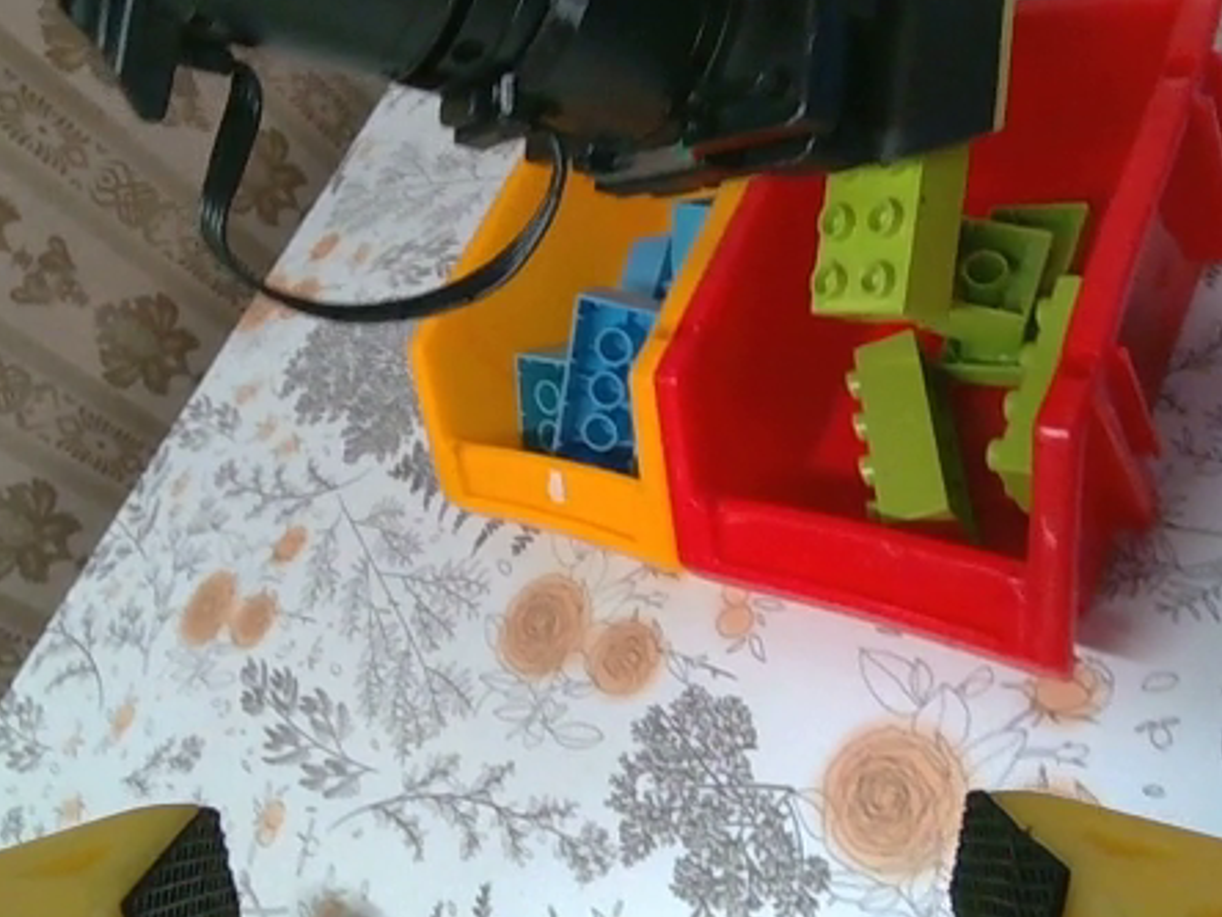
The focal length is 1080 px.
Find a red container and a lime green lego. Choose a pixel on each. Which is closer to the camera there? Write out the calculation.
Red container: pixel (1118, 89), depth ≈ 30.8 cm
Lime green lego: pixel (887, 227), depth ≈ 27.4 cm
Comparison: 27.4 < 30.8
Closer to the camera: lime green lego
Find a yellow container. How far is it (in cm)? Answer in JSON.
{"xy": [466, 351], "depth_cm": 40.5}
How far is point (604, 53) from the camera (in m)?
0.205
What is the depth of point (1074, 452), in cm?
23.5
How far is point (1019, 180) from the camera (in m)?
0.360
